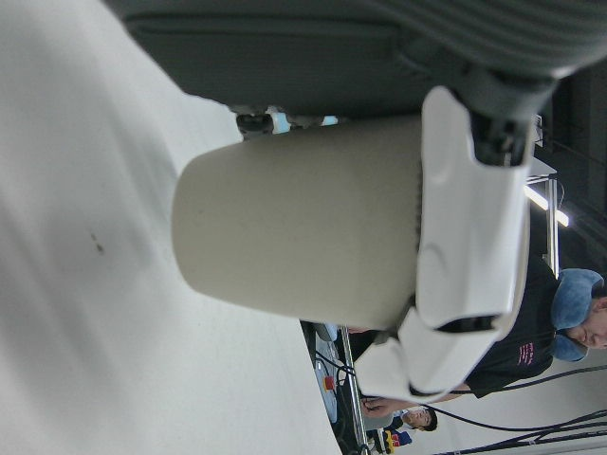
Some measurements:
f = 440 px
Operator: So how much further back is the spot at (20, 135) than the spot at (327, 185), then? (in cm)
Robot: around 4.6cm
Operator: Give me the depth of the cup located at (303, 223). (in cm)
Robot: around 11.4cm
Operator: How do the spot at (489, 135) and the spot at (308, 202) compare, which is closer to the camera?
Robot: the spot at (489, 135)
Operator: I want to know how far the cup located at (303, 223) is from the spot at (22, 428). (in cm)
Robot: around 10.9cm
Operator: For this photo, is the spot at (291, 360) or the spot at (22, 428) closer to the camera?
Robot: the spot at (22, 428)
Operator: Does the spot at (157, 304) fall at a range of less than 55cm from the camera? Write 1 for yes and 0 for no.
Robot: 1
